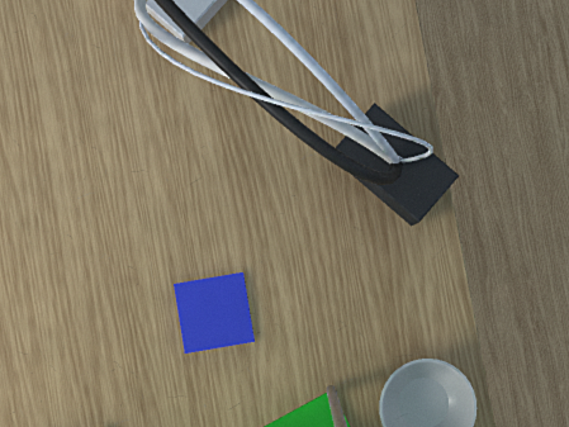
Along the viewing direction, how far away is the tile near (213, 312)? Round it. Spell it out. -> forty-one inches
How far would I have to move to get from the tile near (213, 312) to the spot at (299, 88) in a straight line? Round it. Spell it out. -> eleven inches
In this photo, does the bowl near (427, 407) lie less than 20 inches from the point the shot was taken from? -> no
Say the depth of the spot at (299, 88). Round it. Spell it out. -> forty-two inches
How far back from the lens is the spot at (219, 96)? Round it. Spell it out. -> forty-two inches
What's the range from the camera to the spot at (202, 214)? Round it. Spell it out. -> forty-two inches
Estimate, in the real 3D scene, the distance from the spot at (153, 392) to the bowl near (427, 407). Round it. Spell it out. -> thirteen inches
